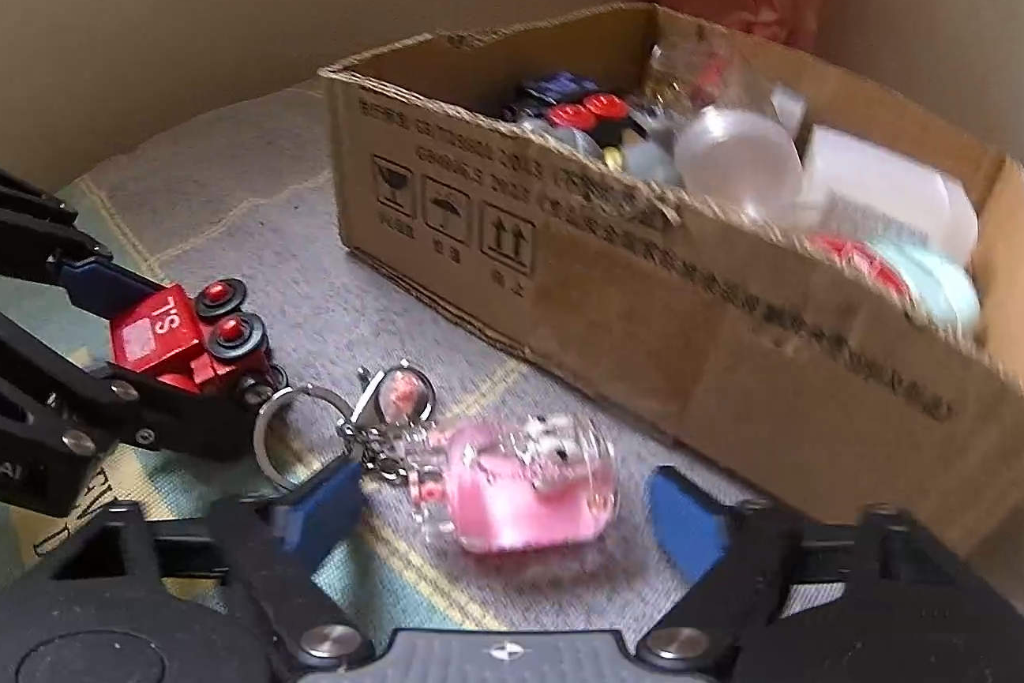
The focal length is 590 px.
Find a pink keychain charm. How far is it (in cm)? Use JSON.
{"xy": [493, 485], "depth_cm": 12.3}
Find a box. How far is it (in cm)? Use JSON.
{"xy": [760, 354], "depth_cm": 13.2}
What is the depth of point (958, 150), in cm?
24.4
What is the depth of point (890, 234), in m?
0.191
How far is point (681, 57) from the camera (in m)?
0.294
